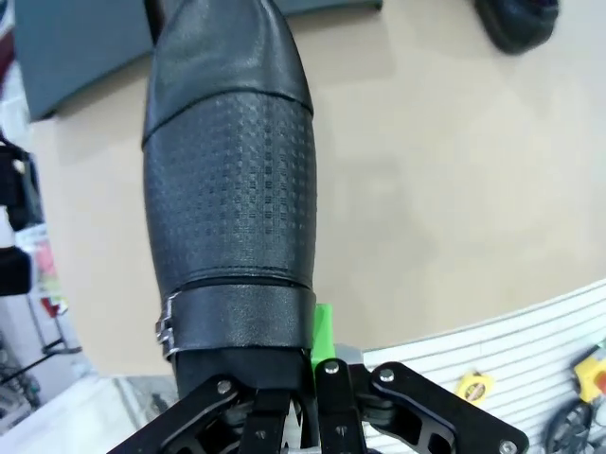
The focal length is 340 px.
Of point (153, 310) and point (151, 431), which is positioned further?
point (153, 310)

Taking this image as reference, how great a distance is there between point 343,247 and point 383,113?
0.15m

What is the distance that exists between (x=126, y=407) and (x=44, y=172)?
1.53m

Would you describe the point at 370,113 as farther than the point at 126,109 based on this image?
No

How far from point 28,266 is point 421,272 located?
156.5 centimetres

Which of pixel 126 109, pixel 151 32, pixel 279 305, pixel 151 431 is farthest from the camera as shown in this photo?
pixel 126 109

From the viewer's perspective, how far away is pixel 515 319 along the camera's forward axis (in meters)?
0.49

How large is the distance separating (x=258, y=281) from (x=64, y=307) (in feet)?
5.39

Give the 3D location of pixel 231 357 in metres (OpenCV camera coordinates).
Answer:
(-0.025, 0.042, 0.111)

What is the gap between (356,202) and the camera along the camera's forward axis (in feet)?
1.18

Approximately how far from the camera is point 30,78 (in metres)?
0.31

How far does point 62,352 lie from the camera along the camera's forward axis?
4.325 feet

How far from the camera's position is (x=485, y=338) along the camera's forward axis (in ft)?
1.64

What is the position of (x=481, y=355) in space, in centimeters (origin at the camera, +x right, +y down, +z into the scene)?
(29.5, 20.6, 50.3)

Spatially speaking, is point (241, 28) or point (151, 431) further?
point (241, 28)

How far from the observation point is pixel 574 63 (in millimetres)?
304

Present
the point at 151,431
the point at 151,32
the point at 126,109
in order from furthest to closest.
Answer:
the point at 126,109
the point at 151,32
the point at 151,431

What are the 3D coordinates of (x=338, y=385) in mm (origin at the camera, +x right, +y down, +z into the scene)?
(10, 47, 99)

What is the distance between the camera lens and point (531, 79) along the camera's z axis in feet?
1.04

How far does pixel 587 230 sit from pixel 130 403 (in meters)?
1.93

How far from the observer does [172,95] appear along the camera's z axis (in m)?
0.13

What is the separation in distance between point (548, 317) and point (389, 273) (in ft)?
1.19

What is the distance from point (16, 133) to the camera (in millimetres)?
1120
